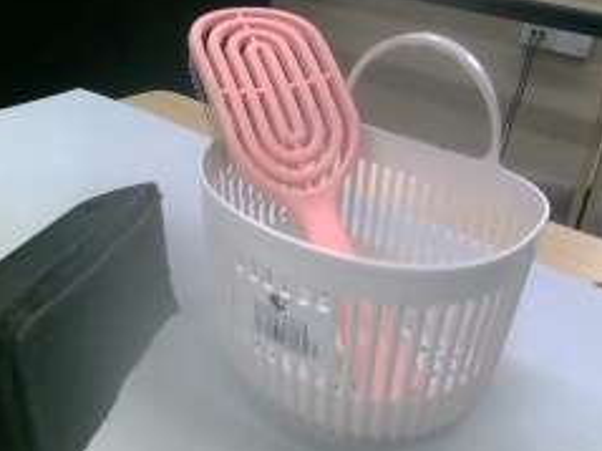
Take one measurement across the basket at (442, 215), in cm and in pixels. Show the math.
True size ~ 15.8 cm
Opposite edges: (217, 326), (525, 181)
Size in the image = sqrt((525 - 217)**2 + (326 - 181)**2) = 340 px
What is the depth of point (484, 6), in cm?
106.9
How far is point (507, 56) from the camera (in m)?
1.431
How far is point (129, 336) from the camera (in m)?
0.071
